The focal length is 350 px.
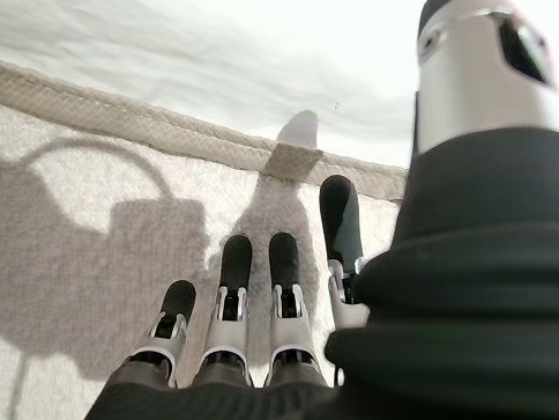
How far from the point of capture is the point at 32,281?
0.201 m

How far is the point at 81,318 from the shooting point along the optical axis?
0.656 feet

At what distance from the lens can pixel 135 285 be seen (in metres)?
0.198

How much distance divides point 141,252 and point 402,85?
16.2 cm

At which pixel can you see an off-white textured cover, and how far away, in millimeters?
[21, 228], 201 millimeters

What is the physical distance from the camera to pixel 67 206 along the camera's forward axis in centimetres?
20.1

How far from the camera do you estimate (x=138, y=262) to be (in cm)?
19.9

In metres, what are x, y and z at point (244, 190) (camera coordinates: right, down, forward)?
(-0.019, -0.011, 0.200)

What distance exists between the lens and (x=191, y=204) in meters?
0.200

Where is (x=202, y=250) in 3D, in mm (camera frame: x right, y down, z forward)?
(-42, 23, 197)

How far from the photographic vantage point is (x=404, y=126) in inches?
7.08

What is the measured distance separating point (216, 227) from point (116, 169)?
2.64 inches

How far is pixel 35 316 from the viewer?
0.201m

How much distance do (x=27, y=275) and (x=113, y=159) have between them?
0.083m

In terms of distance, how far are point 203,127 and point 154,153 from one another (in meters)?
0.036
